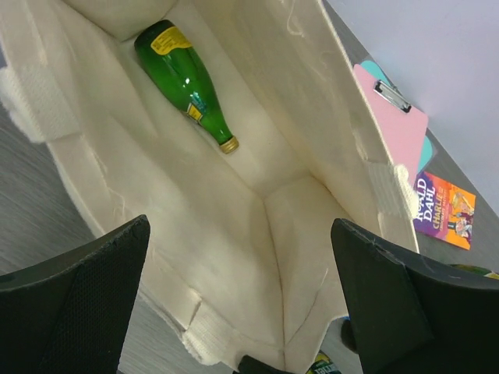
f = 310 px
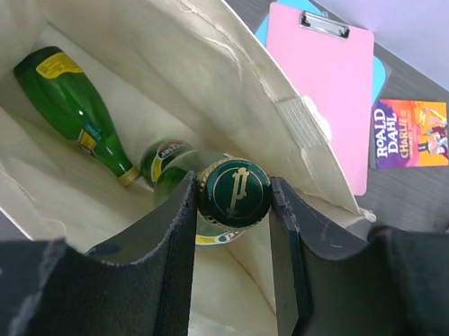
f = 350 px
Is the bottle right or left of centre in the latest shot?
Left
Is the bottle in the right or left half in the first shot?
Left
